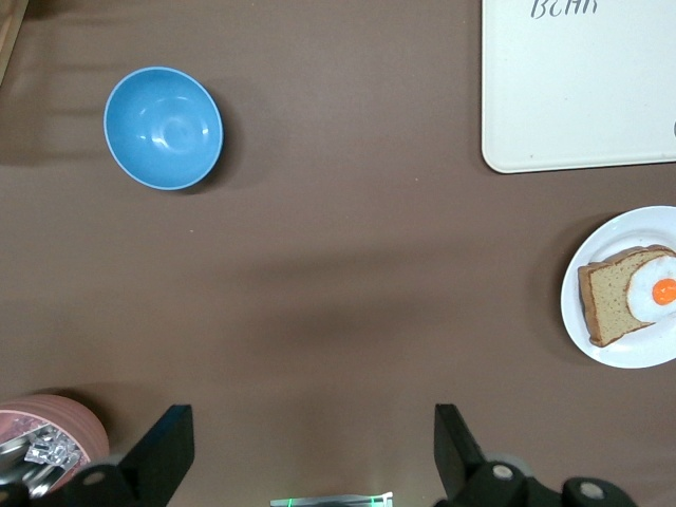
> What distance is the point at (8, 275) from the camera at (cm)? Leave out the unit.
55.4
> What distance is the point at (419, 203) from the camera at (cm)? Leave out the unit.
53.5
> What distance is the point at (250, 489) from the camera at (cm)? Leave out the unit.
63.6
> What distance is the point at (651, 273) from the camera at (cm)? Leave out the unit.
53.1
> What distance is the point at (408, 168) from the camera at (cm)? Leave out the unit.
52.4
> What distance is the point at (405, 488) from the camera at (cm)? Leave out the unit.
63.6
